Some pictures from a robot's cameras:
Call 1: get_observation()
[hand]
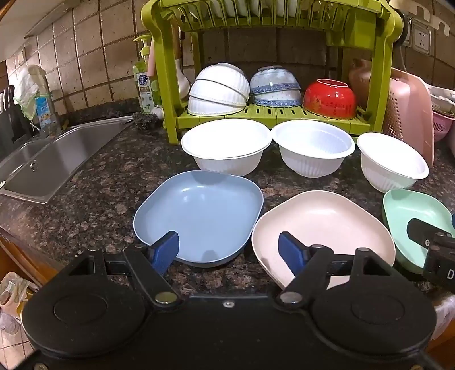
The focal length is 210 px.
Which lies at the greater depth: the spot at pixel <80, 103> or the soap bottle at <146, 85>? the spot at pixel <80, 103>
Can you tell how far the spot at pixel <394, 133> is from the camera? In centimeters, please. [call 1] 33.6 cm
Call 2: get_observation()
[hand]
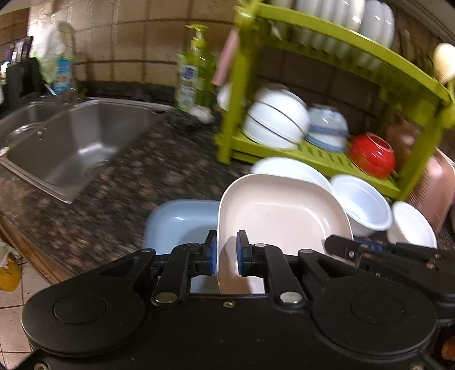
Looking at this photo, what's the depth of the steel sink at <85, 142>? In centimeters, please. 66.5 cm
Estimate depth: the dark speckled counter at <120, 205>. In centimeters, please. 29.3 cm
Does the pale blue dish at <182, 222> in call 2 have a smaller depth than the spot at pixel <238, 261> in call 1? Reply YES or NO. NO
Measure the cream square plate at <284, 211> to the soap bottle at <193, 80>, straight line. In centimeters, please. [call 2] 46.9 cm
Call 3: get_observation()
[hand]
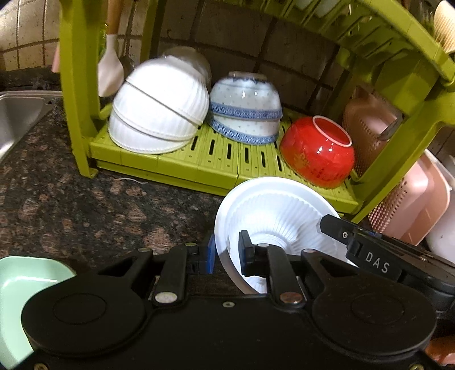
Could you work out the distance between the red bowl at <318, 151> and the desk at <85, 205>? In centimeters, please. 31.0 cm
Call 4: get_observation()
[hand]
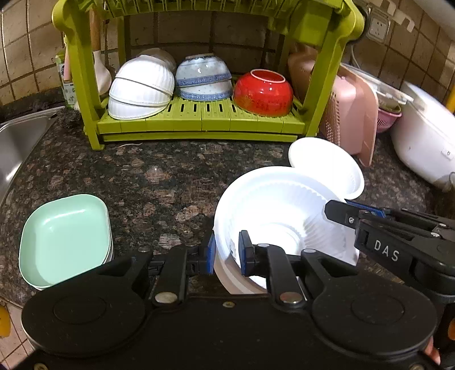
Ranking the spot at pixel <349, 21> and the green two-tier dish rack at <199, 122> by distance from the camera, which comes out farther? the green two-tier dish rack at <199, 122>
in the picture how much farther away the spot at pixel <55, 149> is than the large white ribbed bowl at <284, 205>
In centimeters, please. 13.5 cm
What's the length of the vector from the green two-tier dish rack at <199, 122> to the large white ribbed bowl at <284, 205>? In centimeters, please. 21.6 cm
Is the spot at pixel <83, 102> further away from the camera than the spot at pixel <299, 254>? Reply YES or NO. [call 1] YES
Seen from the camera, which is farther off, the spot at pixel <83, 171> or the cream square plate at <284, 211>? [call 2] the spot at pixel <83, 171>
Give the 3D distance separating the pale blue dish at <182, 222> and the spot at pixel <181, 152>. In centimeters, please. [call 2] 19.5 cm
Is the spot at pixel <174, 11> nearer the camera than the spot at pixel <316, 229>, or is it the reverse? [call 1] the spot at pixel <316, 229>
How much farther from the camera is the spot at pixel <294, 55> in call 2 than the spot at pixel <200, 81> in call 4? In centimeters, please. 13.3 cm
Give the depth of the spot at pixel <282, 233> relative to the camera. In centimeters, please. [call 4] 20.7 cm
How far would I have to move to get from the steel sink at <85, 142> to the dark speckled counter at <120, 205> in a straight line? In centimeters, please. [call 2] 56.7 cm
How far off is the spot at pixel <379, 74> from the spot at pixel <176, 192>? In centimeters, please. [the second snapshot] 44.7 cm
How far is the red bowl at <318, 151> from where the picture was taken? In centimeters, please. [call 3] 25.9 cm
